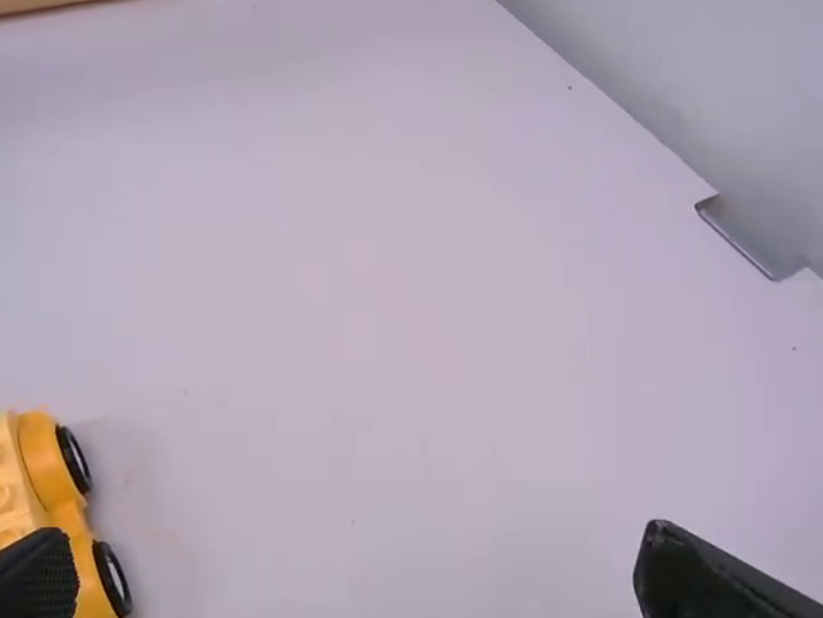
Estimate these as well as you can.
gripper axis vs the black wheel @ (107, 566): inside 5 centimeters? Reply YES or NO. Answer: NO
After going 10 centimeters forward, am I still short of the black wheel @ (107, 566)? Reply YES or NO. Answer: NO
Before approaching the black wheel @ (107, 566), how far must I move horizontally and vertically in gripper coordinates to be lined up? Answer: left 8.1 centimeters; down 7.6 centimeters
